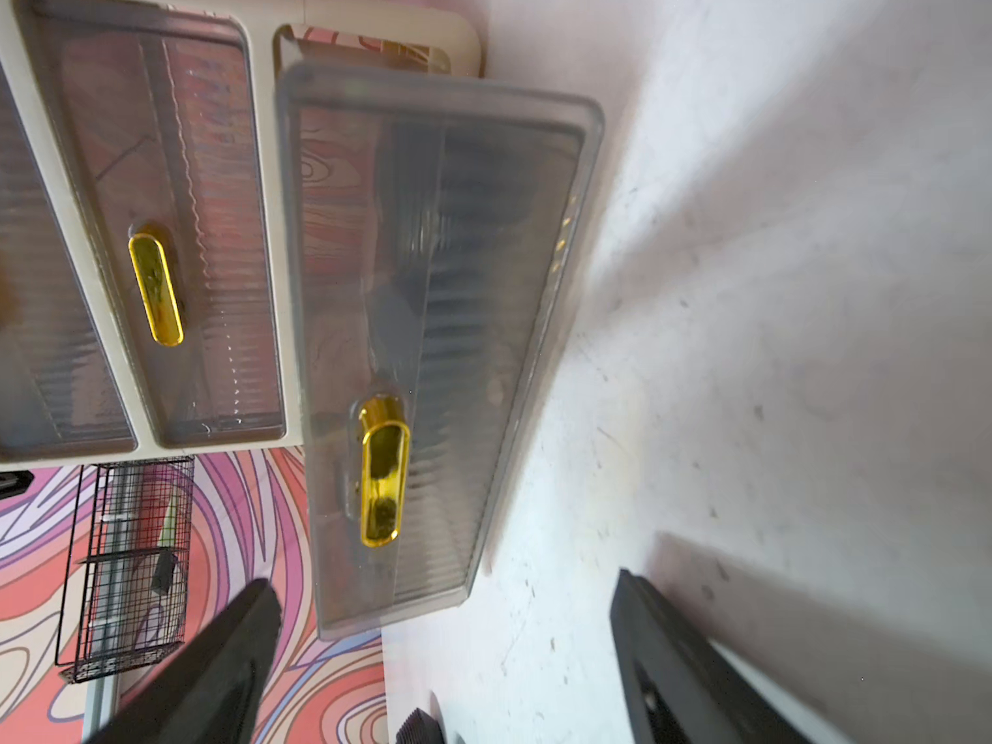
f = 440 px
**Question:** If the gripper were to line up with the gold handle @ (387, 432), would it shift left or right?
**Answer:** From the hand's current position, the gold handle @ (387, 432) is to the left.

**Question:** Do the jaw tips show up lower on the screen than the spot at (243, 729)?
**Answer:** No.

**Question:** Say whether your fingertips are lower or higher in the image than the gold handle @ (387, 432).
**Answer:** In the image, the fingertips appear lower than the gold handle @ (387, 432).

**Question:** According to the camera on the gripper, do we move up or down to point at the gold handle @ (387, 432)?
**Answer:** In this camera frame, the fingers aim at the gold handle @ (387, 432) once they move up.

